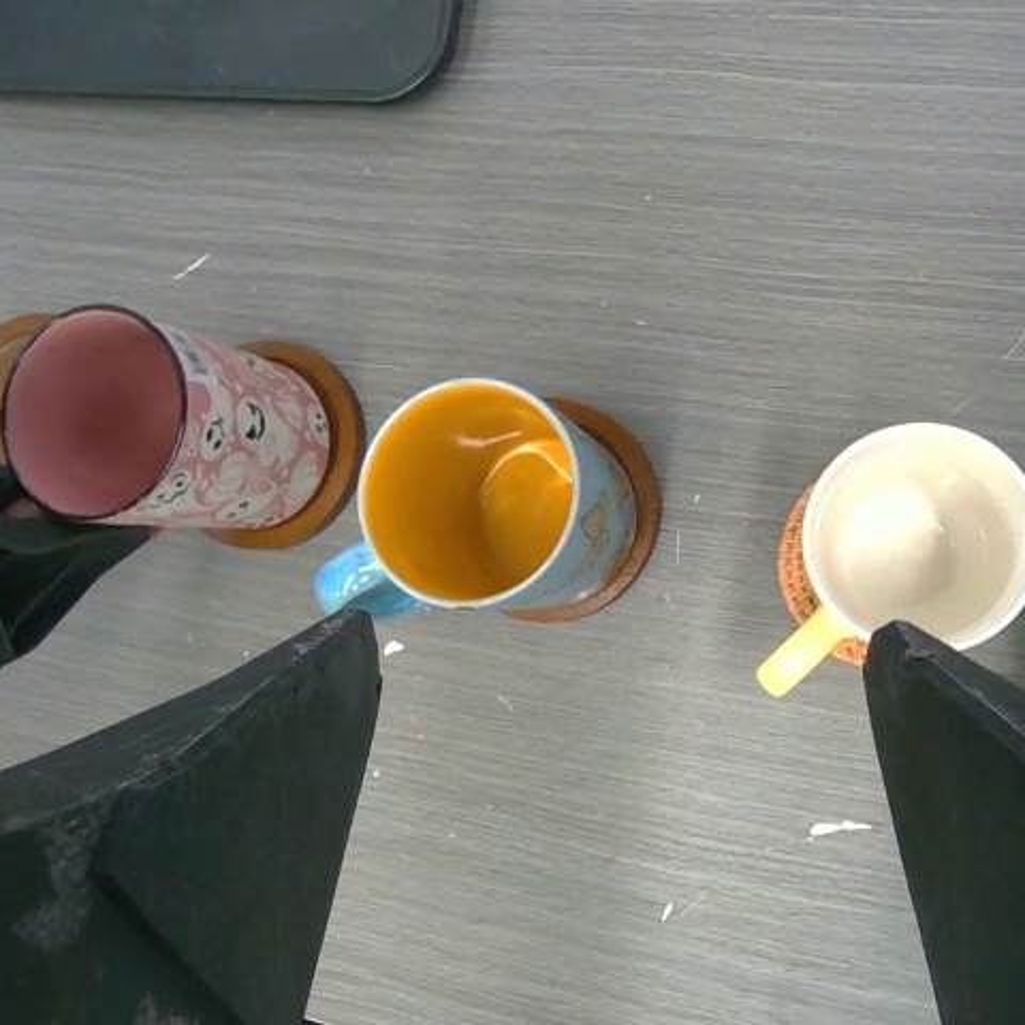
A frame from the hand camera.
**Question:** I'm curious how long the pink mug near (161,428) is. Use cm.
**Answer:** Probably 14 cm.

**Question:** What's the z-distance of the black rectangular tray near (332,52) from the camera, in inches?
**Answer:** Close to 20 in.

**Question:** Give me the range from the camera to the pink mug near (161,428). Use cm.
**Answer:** About 36 cm from the camera.

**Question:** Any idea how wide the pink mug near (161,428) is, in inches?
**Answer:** roughly 3 in

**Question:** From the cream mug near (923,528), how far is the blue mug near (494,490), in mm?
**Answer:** Looks like 202 mm.

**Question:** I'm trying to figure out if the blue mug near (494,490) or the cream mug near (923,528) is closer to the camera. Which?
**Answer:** The cream mug is closer.

